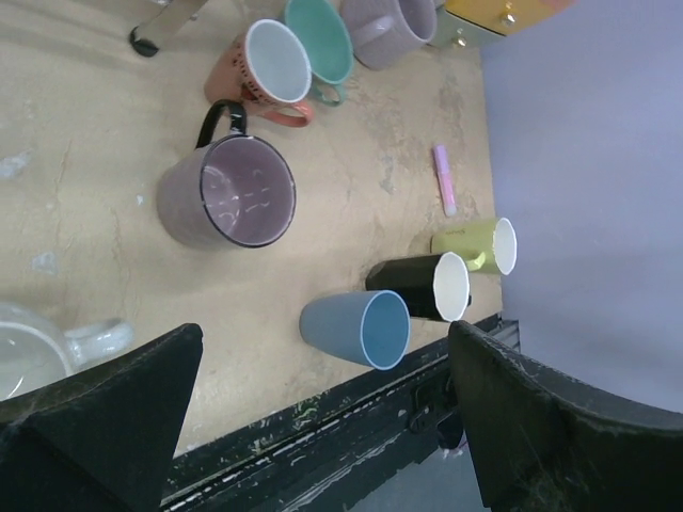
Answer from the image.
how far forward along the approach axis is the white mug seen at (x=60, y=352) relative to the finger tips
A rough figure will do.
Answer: Roughly 4 cm ahead of the tips.
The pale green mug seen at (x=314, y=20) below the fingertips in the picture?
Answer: Nope.
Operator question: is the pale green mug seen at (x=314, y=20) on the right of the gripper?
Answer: nope
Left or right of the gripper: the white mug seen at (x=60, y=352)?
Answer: Left.
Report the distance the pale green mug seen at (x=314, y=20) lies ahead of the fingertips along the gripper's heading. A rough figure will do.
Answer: 41 cm forward.
